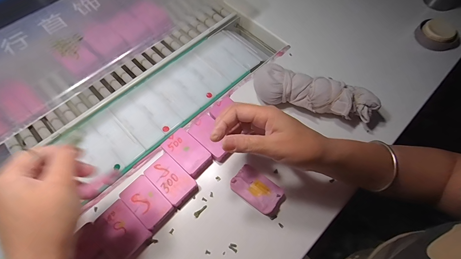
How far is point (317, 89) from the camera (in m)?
0.379
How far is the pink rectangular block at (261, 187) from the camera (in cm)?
36.0
